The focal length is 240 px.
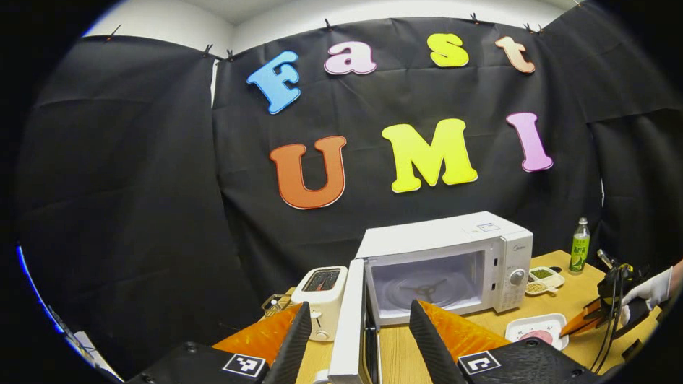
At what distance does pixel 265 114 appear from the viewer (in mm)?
888

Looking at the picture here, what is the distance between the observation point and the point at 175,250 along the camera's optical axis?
63.6 centimetres

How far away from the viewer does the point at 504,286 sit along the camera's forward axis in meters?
0.37

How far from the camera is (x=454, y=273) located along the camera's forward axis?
555 millimetres

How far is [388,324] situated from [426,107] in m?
0.87

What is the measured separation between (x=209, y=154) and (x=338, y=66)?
67.8 cm

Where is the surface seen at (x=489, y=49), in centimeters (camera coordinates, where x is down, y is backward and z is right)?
(-80.2, -72.5, 67.1)

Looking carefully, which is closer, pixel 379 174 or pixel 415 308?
pixel 415 308

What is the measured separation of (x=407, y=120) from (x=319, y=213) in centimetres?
53.1

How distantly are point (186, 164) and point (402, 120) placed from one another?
847mm

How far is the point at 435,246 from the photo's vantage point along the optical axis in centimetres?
42.9

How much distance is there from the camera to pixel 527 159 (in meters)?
0.71

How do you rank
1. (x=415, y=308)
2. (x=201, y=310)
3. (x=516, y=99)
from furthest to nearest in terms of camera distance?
(x=516, y=99)
(x=201, y=310)
(x=415, y=308)

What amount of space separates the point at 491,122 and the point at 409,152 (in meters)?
0.40

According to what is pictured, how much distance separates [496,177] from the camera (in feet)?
2.49

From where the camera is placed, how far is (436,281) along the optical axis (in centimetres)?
55.6

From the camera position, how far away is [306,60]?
0.88m

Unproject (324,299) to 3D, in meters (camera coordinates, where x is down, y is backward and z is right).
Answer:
(0.258, -0.440, -0.042)

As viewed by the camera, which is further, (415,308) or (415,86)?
(415,86)

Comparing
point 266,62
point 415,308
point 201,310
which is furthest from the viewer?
point 266,62

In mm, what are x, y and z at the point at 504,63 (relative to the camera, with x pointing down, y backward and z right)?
(-710, -716, 728)

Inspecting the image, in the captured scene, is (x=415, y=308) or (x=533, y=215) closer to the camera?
(x=415, y=308)

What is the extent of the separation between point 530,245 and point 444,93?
74.2 cm
